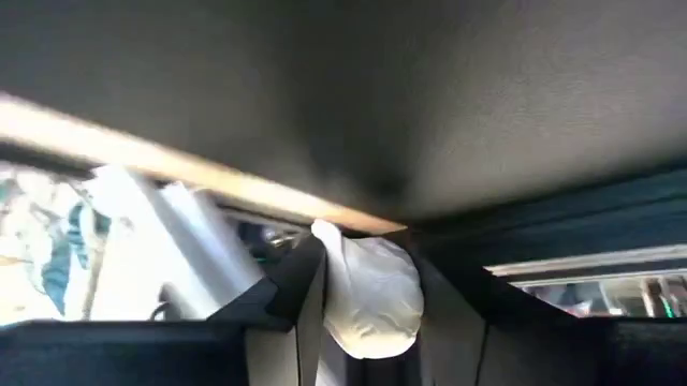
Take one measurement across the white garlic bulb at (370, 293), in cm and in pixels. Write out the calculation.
True span ≈ 3.2 cm
Opposite edges: (364, 239), (379, 358)
Span in the image = √((379 - 364)² + (358 - 239)²) = 120 px
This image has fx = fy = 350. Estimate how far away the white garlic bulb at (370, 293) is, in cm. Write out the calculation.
Distance = focal length · true span / span in the image = 350 · 3.2 / 120 = 9.3 cm
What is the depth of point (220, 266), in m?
0.099
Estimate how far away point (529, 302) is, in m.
0.063
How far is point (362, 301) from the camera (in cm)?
9.2
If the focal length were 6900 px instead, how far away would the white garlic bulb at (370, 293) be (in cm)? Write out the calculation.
Distance = focal length · true span / span in the image = 6900 · 3.2 / 120 = 184.0 cm
